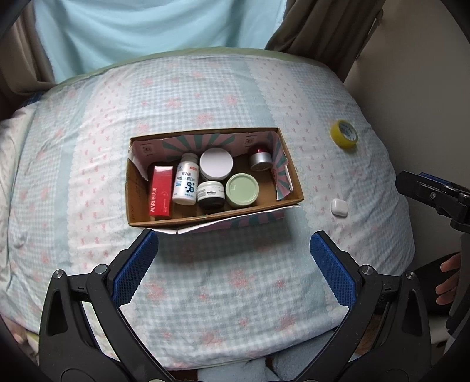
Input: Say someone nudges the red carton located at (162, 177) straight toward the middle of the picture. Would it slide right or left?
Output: Right
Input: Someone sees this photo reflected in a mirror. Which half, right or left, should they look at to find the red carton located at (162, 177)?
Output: Right
